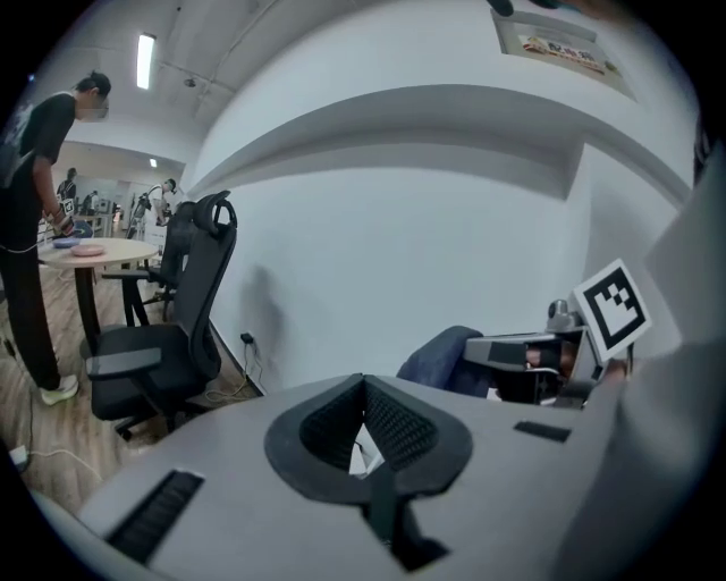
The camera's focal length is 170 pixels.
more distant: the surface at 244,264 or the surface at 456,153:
The surface at 244,264
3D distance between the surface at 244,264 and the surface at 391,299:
94.2 cm
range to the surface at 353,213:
53.5 cm
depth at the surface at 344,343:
57.1 cm
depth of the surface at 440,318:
41.7 cm
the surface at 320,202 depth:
60.7 cm
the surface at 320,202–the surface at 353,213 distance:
17.3 cm
